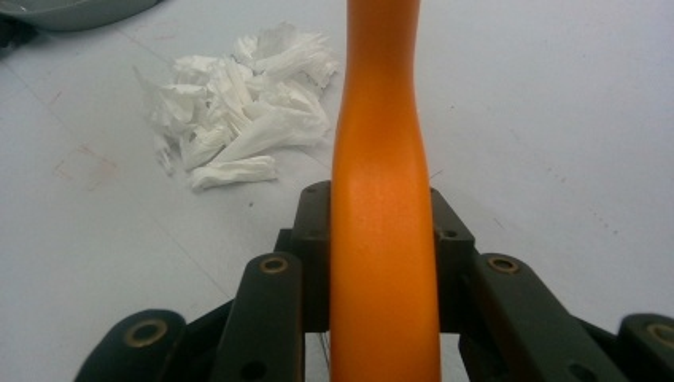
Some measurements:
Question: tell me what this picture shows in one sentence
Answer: a black gripper is holding something with a smooth orange handle over a pale table, with a heap of crumpled white scraps behind it and part of a grey round dish or pan in the corner.

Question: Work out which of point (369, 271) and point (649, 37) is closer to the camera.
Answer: point (369, 271)

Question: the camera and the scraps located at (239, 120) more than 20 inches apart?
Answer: no

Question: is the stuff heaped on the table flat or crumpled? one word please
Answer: crumpled

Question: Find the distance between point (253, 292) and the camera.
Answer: around 2.5 inches

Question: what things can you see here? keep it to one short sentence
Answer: an orange handle in a black gripper, a pile of white scraps and the edge of a grey dish or pan.

